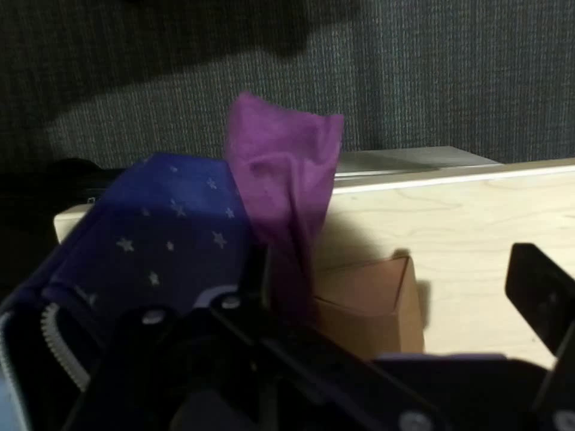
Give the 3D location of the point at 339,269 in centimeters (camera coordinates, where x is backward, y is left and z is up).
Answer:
(-24.5, -3.0, -3.0)

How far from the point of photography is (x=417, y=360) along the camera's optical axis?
0.315 feet

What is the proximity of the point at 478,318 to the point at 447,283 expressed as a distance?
0.031 meters

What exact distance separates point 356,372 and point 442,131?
96.6cm

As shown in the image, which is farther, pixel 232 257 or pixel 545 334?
pixel 232 257

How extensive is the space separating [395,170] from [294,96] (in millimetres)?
377

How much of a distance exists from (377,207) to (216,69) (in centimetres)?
79.6

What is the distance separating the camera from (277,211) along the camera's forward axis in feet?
0.705

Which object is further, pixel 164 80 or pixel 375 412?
pixel 164 80

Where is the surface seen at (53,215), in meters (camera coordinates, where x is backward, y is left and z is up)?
(-0.810, 0.419, 0.000)

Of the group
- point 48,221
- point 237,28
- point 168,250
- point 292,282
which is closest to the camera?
point 168,250

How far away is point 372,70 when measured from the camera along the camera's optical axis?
3.052 feet

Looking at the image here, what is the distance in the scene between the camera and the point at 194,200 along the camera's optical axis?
185mm

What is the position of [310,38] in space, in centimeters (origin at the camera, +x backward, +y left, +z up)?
(-91.7, -4.9, 37.0)

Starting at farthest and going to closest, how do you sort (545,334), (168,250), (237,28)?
1. (237,28)
2. (168,250)
3. (545,334)

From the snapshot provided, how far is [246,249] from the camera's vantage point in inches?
7.75

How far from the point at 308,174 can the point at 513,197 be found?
11.4 cm

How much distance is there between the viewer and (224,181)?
21.2 centimetres

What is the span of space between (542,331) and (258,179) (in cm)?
13.9

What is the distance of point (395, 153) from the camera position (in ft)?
2.812

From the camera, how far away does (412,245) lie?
24.2 cm

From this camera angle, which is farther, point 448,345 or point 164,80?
point 164,80

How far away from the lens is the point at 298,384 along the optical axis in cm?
8.4
